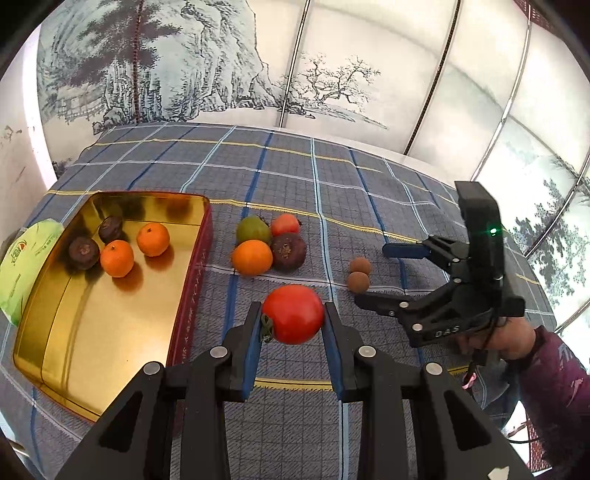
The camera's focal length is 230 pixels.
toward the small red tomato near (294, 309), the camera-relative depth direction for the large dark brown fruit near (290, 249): closer
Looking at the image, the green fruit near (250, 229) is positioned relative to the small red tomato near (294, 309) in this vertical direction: up.
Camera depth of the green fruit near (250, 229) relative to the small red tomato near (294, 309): farther.
